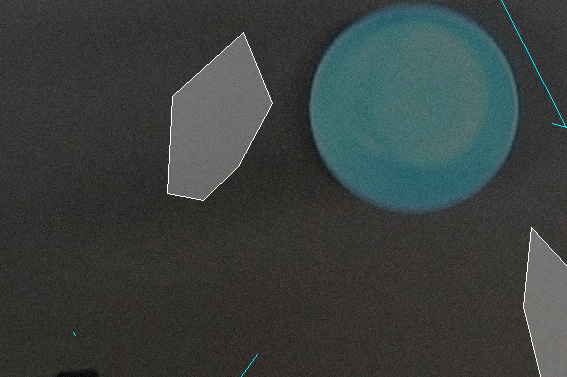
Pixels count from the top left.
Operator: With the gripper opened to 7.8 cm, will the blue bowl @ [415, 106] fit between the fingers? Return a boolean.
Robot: false
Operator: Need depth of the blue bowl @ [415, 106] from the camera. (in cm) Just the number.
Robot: 50.5
